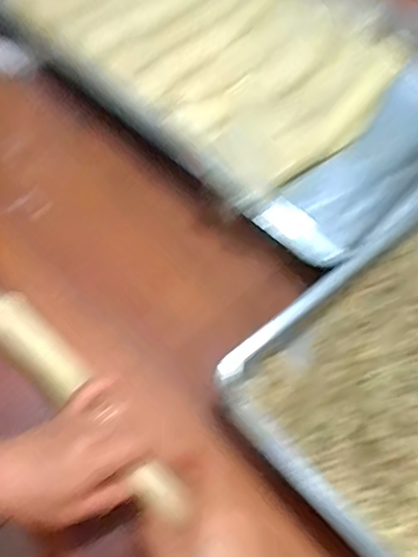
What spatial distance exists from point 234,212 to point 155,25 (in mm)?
332

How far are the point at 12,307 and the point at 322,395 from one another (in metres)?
0.297

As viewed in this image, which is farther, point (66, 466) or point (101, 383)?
point (101, 383)

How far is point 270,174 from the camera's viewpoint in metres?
0.619

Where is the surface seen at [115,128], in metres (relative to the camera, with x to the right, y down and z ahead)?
(-0.114, -0.175, 0.643)

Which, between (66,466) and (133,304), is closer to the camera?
(66,466)

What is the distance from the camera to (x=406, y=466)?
45.7 cm

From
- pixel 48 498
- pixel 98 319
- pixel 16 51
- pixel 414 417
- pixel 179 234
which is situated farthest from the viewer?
pixel 16 51

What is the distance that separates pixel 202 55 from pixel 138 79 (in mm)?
97

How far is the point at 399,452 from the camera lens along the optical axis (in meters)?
0.459

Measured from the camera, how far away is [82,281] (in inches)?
21.28

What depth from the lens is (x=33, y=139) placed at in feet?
2.069

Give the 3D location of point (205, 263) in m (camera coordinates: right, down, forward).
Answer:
(-0.006, -0.014, 0.571)

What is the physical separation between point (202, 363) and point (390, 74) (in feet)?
1.527

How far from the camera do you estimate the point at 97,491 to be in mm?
378

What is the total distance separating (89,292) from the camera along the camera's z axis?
0.535 m

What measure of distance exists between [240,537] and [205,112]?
48.1cm

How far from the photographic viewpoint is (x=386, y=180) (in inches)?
26.63

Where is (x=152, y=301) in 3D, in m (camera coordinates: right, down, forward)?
(-0.059, 0.025, 0.542)

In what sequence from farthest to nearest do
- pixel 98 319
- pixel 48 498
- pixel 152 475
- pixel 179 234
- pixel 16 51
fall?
pixel 16 51 > pixel 179 234 > pixel 98 319 > pixel 152 475 > pixel 48 498

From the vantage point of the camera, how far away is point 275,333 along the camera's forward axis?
0.493 m

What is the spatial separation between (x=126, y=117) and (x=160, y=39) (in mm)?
149

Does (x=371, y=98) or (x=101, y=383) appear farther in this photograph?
(x=371, y=98)
